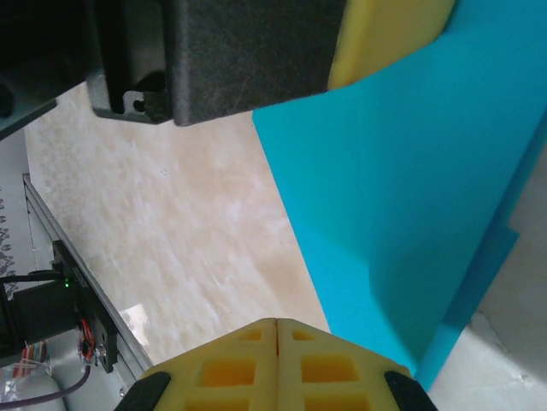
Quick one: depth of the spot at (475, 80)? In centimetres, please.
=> about 8.2 cm
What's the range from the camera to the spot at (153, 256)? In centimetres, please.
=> about 24.3 cm
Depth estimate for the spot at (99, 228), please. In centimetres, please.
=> about 32.3 cm
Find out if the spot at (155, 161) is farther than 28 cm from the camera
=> no
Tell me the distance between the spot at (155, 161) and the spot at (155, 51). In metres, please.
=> about 0.149 m
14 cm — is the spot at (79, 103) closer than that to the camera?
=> no
